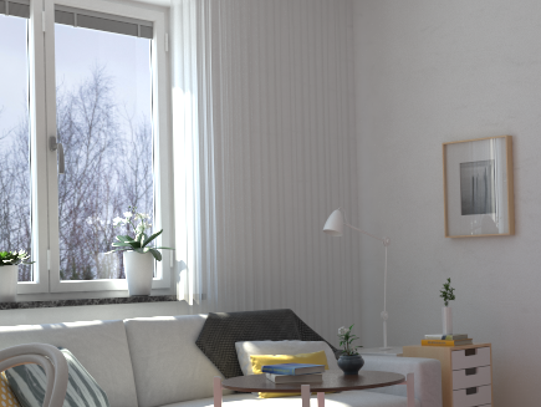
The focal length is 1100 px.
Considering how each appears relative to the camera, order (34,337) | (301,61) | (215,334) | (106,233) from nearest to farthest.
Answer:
1. (34,337)
2. (215,334)
3. (106,233)
4. (301,61)

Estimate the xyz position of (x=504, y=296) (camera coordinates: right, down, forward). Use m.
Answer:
(1.24, 0.49, 5.76)

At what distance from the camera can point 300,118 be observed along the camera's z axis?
20.1 feet

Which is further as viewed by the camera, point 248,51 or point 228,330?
point 248,51

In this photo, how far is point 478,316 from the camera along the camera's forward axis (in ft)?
19.3

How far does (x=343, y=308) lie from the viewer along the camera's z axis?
6297mm

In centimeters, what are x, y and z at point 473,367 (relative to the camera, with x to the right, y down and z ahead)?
(104, 84, 558)

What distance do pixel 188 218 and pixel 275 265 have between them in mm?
650

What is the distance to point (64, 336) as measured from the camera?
4.72 metres

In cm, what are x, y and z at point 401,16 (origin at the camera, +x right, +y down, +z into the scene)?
(75, -107, 634)

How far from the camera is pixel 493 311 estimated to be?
5.81 m

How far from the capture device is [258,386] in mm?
3513

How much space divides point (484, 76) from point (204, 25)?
1.51 meters

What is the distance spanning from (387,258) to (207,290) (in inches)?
49.6

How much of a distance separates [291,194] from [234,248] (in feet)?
1.66

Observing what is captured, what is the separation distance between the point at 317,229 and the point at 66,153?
4.85ft

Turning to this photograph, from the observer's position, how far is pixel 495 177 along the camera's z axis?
5.77m

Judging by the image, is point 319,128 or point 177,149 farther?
point 319,128

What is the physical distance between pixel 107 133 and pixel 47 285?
85cm

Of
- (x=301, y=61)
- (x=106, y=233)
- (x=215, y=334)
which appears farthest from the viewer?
(x=301, y=61)

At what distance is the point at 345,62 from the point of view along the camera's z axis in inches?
252

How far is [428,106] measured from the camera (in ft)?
20.3
